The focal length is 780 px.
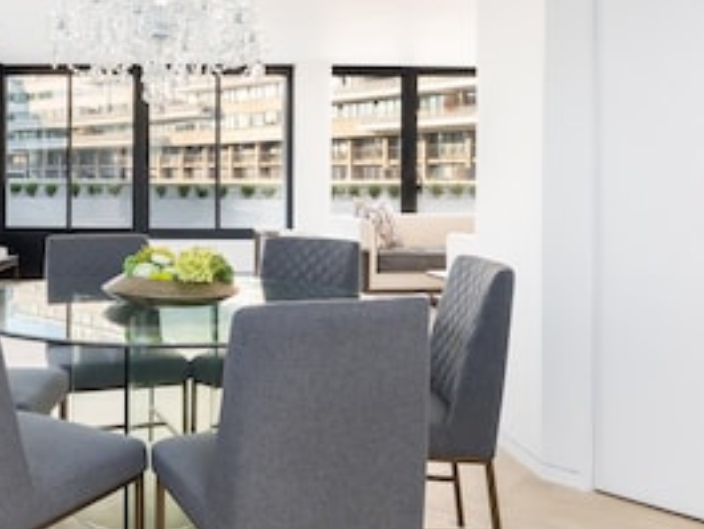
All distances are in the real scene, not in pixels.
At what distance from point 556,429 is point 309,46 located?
5064mm

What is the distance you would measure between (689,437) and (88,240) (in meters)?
2.41

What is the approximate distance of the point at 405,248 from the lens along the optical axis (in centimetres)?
773

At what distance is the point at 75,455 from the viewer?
1908mm

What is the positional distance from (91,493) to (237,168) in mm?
6918

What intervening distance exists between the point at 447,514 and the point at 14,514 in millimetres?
1727

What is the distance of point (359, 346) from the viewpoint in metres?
1.68

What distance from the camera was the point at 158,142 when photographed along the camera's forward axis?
8.34 meters

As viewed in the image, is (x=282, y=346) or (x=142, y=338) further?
(x=142, y=338)

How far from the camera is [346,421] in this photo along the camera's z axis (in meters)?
1.72

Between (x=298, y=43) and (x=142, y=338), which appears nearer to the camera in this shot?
(x=142, y=338)

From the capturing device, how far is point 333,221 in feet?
25.7

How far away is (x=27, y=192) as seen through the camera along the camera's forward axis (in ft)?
26.3

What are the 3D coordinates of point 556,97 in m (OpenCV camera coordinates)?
(0.76, -0.66, 3.20)

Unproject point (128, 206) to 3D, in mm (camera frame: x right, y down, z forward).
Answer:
(-2504, -645, 8360)

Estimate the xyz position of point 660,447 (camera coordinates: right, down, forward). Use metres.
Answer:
(1.05, 0.63, 3.19)

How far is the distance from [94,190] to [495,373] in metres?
6.79

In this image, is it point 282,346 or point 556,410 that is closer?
point 282,346

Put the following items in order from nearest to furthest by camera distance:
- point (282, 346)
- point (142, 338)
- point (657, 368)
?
point (282, 346) < point (142, 338) < point (657, 368)

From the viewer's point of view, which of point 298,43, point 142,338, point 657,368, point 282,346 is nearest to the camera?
point 282,346

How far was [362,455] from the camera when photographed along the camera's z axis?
5.80 feet

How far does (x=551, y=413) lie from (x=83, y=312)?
6.18 ft

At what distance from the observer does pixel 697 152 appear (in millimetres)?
3012
